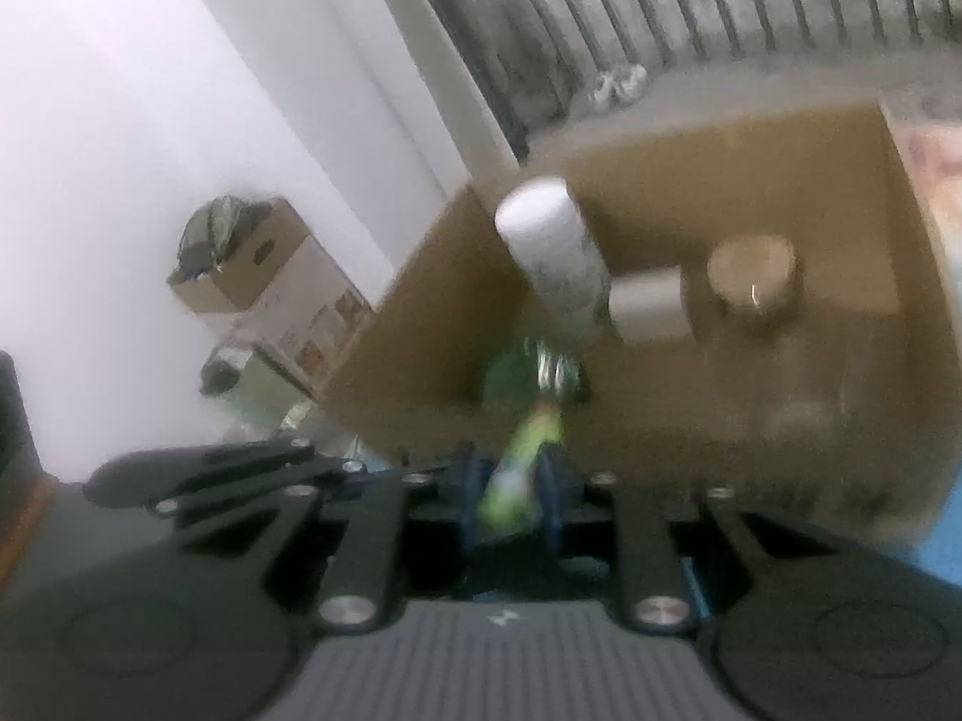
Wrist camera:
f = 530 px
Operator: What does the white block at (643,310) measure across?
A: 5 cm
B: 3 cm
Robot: A: 5 cm
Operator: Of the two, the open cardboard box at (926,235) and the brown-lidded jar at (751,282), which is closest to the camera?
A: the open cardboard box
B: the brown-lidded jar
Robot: A: the open cardboard box
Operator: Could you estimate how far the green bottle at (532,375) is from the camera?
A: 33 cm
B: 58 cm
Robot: A: 33 cm
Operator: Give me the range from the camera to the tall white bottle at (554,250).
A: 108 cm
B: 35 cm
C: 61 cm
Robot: B: 35 cm
